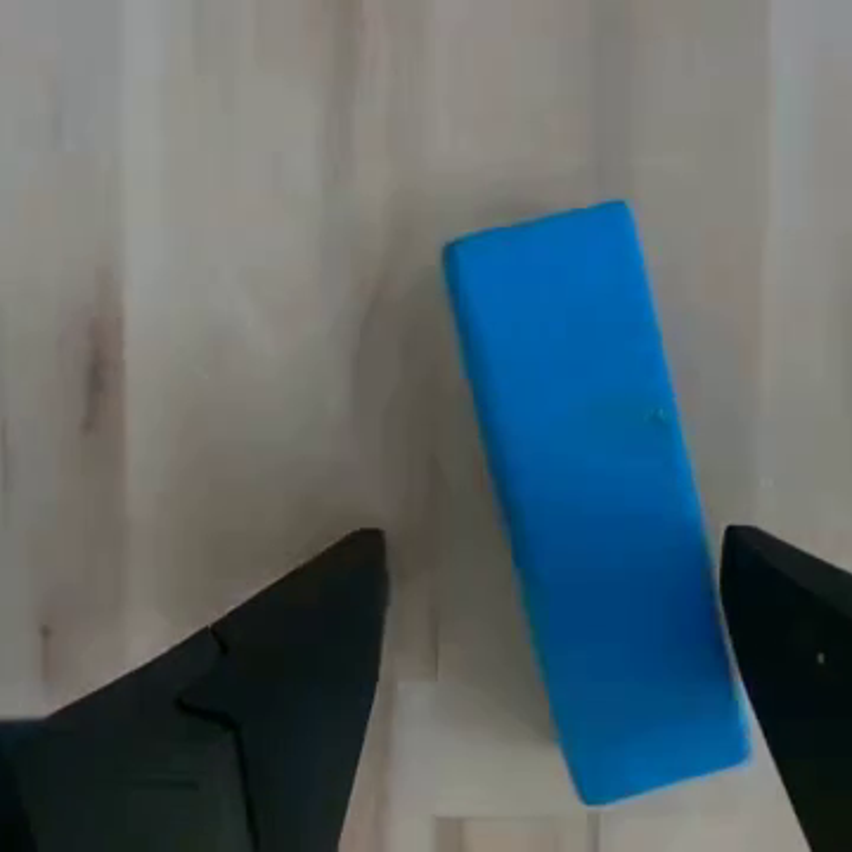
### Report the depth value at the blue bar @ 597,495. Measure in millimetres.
99mm

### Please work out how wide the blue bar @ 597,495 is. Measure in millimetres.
25mm

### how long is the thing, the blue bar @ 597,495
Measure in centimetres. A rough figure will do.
8cm

